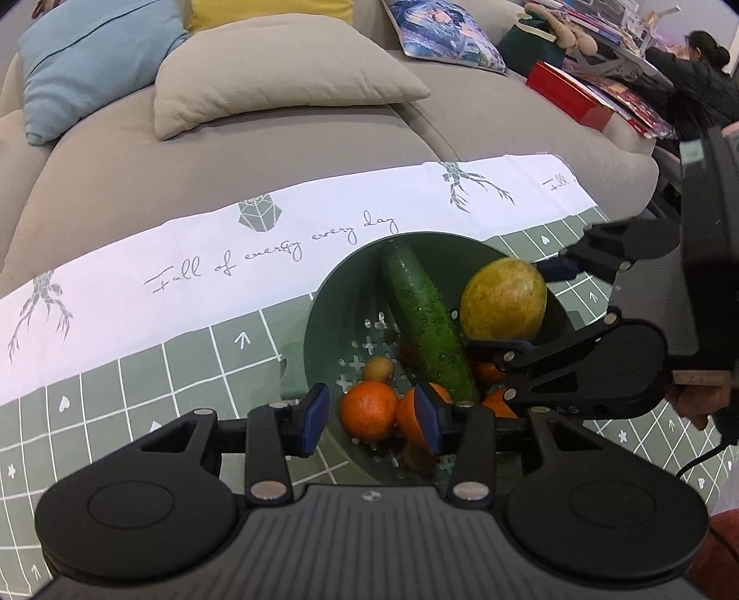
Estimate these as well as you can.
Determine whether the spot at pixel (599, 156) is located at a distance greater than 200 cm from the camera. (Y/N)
N.
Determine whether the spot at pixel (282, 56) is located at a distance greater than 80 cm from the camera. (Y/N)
N.
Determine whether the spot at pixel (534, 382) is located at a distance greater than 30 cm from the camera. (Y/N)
N.
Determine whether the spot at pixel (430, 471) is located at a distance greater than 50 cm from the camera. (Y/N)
N.
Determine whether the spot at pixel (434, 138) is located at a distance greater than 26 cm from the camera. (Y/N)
Y.
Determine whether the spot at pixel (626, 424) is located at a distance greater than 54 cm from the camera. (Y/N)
N.
